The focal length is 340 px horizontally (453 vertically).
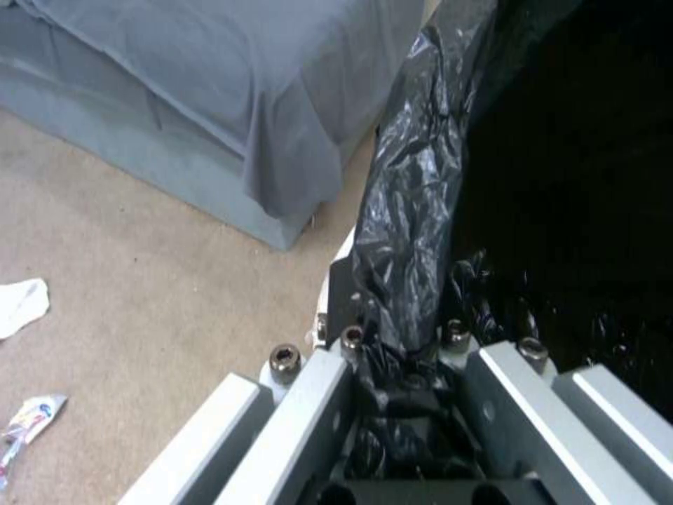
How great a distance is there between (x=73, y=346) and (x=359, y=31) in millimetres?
654

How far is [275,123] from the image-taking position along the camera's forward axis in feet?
1.58

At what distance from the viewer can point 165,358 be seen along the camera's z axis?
58.4 cm

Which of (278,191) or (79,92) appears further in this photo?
(79,92)

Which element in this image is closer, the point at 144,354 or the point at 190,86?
the point at 190,86

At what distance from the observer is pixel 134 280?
2.225 ft

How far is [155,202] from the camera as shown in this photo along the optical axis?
2.602ft

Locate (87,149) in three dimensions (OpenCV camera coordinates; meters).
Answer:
(-0.659, -0.216, 0.906)

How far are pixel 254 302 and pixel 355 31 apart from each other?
1.297 feet

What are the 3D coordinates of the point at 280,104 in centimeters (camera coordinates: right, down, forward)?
(-7.6, -15.8, 47.3)

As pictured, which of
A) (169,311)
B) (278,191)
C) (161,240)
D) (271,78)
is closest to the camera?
(271,78)

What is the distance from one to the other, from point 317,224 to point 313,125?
230 mm

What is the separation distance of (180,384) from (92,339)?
19.9 centimetres

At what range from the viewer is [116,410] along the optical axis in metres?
0.54

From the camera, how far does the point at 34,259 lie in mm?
730

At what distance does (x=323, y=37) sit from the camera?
1.726 ft

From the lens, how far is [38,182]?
87.1 cm

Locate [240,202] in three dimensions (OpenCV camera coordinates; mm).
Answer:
(-178, -79, 652)

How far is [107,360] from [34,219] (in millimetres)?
425

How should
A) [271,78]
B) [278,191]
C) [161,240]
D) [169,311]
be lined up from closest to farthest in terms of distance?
[271,78] < [278,191] < [169,311] < [161,240]

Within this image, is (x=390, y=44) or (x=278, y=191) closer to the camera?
(x=278, y=191)

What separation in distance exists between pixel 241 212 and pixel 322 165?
0.21 metres

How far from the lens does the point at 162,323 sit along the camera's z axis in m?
0.62
